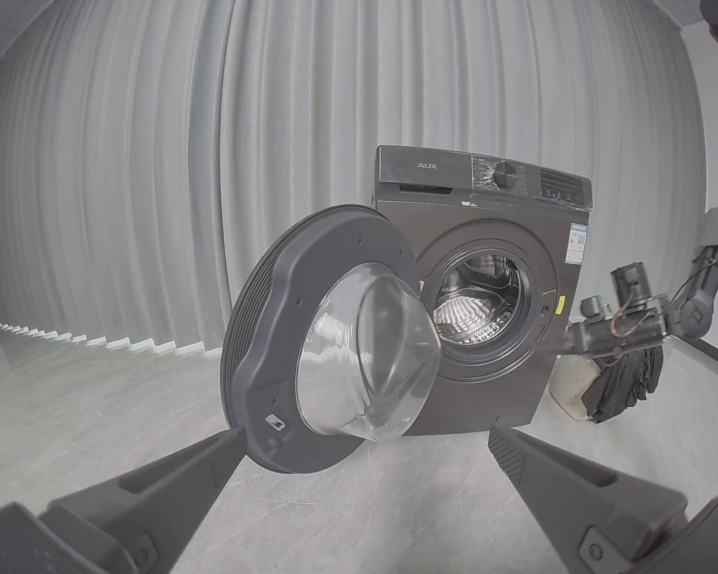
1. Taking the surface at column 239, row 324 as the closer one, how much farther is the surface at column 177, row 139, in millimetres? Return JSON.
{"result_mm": 681}
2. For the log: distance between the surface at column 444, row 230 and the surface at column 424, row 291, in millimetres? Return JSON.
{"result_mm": 157}
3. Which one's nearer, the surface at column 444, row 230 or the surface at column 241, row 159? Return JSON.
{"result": "surface at column 444, row 230"}
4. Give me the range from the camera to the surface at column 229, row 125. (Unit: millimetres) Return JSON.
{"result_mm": 935}
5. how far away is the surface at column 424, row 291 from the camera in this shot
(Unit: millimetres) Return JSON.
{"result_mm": 632}
